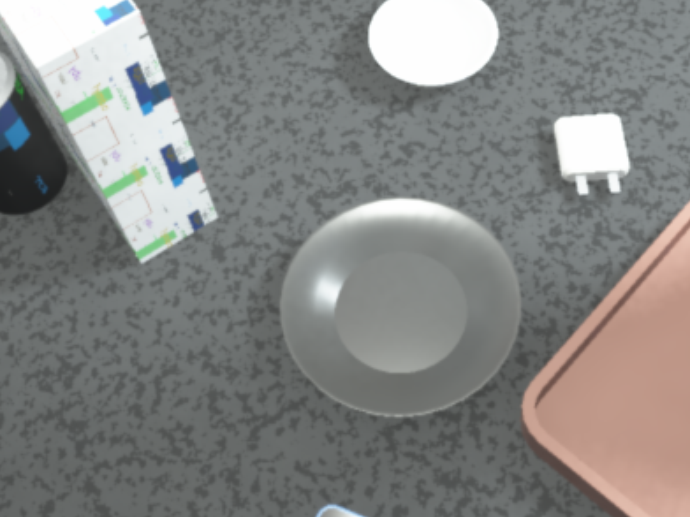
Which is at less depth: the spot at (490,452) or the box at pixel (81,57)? Weighing the spot at (490,452) against the box at pixel (81,57) for camera distance, the nearer is the box at pixel (81,57).
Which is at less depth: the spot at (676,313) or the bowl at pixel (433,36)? Weighing the spot at (676,313) against the bowl at pixel (433,36) for camera distance, the nearer is the spot at (676,313).
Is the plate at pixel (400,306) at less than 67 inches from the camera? yes
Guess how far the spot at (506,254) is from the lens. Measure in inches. From the look of it, the spot at (506,254) is 28.2 inches from the camera.
